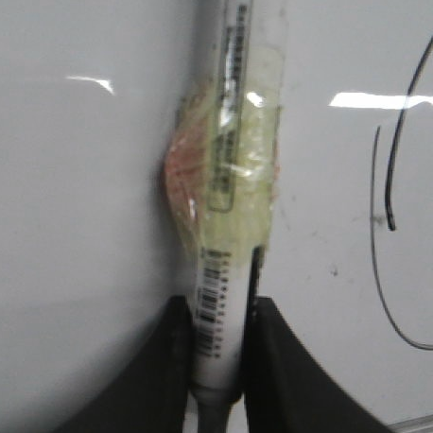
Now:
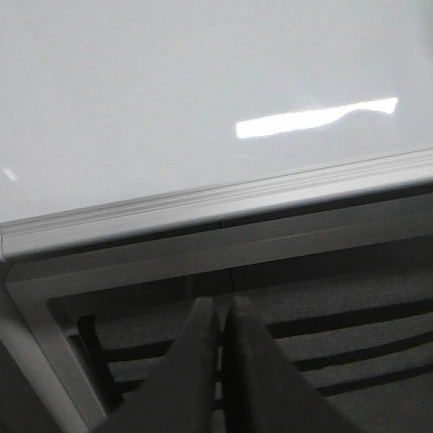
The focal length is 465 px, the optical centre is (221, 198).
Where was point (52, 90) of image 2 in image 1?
out of view
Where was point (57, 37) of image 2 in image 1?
out of view
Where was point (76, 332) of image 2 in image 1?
out of view
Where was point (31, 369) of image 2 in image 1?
out of view
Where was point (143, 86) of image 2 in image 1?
out of view
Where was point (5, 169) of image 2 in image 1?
out of view
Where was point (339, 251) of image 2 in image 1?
out of view
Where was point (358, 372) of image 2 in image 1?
out of view
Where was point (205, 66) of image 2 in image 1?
out of view
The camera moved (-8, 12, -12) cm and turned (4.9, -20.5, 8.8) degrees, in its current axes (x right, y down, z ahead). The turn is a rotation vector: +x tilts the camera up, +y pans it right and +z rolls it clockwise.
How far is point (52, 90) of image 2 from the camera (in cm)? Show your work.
Match in image 1: out of view, so can't triangulate
Depth by eye ≈ 24.9 cm
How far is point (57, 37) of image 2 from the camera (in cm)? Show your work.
Match in image 1: out of view, so can't triangulate
Depth by eye ≈ 24.6 cm
